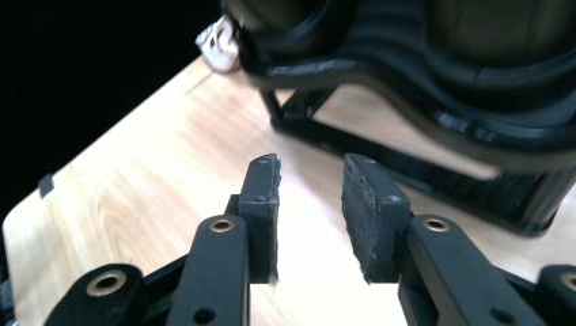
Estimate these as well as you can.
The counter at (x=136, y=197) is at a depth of 36.6cm.
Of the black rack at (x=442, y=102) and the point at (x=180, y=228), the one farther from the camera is the point at (x=180, y=228).
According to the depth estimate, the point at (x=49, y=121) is 51.9cm from the camera.
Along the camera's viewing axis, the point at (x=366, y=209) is 8.2cm out.
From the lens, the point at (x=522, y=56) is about 13.1cm away.
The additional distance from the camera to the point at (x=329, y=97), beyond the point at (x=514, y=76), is 22.2cm.
